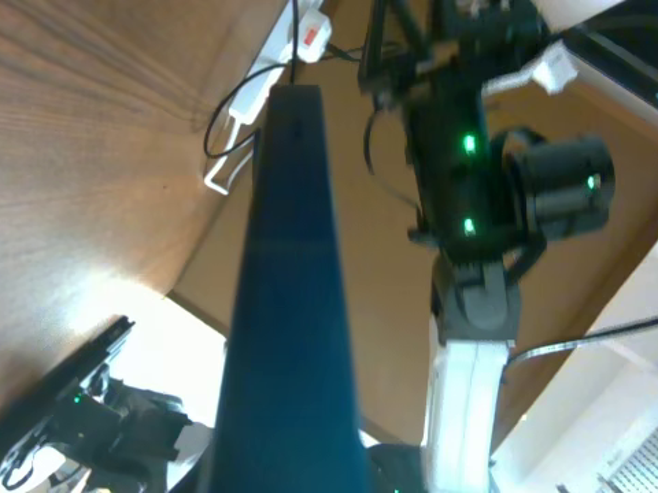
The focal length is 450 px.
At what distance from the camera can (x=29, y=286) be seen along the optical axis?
294 mm

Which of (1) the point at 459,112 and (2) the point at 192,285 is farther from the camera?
(2) the point at 192,285

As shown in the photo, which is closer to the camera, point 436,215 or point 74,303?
point 436,215

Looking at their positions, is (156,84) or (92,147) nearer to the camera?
(92,147)

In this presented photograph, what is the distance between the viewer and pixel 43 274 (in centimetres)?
30.4

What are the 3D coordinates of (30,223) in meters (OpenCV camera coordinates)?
(-0.178, -0.013, 0.251)

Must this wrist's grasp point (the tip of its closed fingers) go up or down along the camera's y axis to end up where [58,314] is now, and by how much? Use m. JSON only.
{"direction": "down", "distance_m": 0.026}

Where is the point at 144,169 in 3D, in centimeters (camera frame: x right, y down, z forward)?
(-16.0, -6.7, 37.5)

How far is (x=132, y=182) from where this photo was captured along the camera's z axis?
0.369m

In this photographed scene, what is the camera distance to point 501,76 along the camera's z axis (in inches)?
12.08

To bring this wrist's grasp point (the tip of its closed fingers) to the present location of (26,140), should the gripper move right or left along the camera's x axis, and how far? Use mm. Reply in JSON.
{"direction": "left", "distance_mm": 139}

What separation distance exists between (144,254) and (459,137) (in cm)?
39.9

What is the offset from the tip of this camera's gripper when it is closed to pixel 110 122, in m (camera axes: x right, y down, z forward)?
(-0.131, -0.113, 0.178)

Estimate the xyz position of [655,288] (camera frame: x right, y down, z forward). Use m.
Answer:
(1.596, 0.205, 2.288)

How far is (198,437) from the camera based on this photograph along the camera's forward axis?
1.560ft

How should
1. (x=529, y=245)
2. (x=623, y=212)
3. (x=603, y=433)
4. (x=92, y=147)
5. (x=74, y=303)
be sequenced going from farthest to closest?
(x=603, y=433) > (x=623, y=212) > (x=74, y=303) > (x=529, y=245) > (x=92, y=147)

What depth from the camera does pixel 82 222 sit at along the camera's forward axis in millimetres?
318

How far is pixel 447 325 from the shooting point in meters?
0.366

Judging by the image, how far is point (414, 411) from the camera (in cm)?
100.3

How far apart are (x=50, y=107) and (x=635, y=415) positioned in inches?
121.70

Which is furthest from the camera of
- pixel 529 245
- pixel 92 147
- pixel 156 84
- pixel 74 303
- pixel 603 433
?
pixel 603 433

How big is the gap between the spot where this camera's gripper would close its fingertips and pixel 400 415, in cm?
98.7

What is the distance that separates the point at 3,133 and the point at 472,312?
1.057 ft

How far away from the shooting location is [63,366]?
48.3 centimetres

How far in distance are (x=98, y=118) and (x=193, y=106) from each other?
0.509ft

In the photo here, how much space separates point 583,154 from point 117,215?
371mm

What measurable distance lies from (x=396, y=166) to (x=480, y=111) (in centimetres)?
61.7
